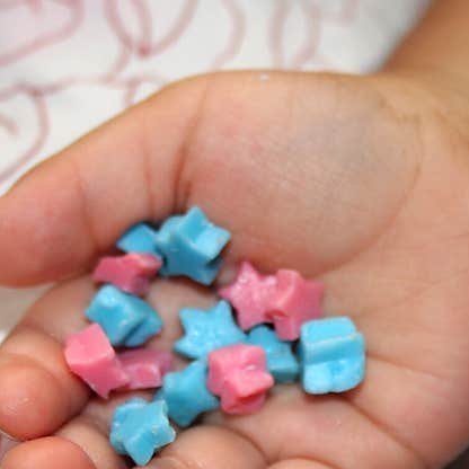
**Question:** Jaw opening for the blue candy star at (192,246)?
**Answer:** I'd say 1.2 cm.

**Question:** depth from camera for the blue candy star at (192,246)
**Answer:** 25.3 cm from the camera.

